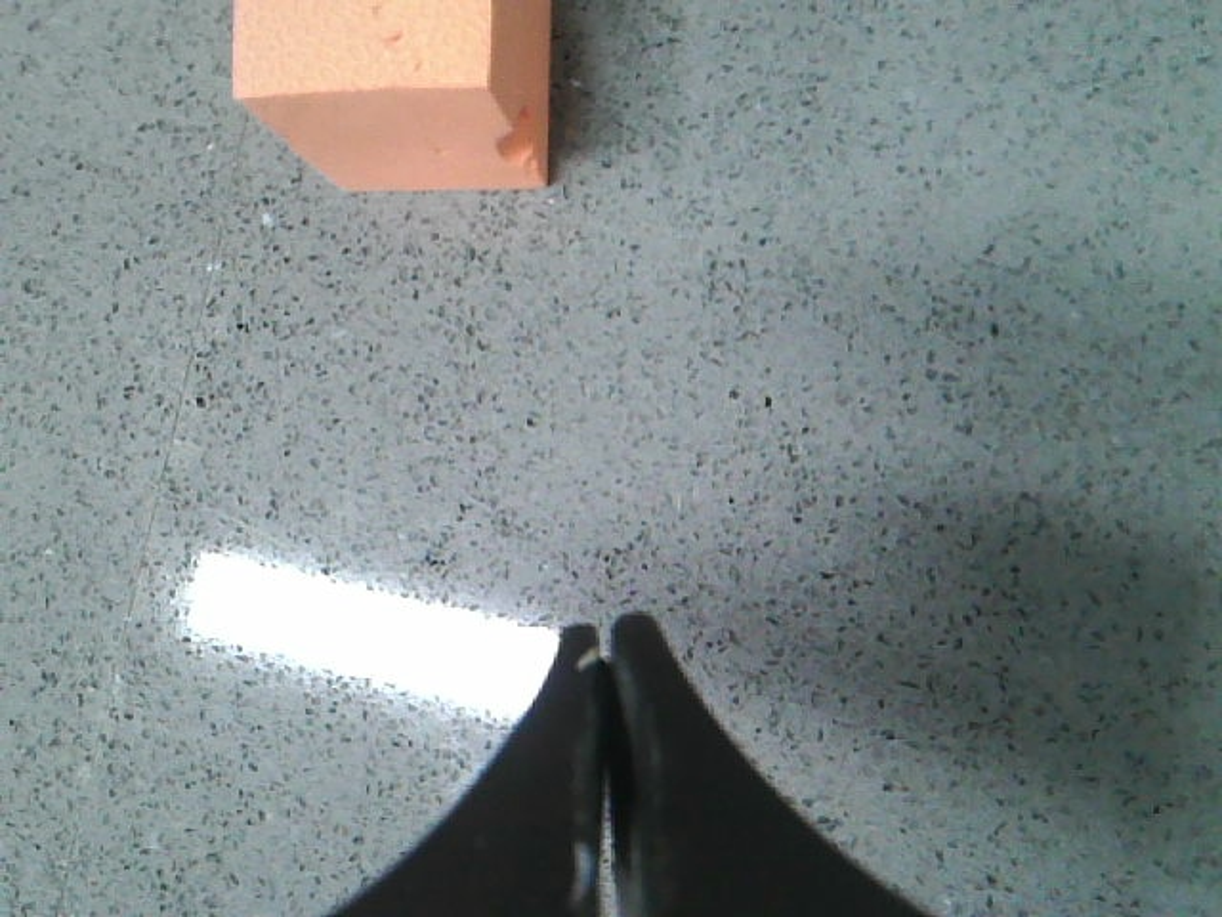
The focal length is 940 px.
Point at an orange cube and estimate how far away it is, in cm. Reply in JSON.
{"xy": [392, 94], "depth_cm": 20.8}
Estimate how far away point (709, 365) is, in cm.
25.2
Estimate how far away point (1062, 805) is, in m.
0.230
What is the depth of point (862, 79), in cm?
25.3
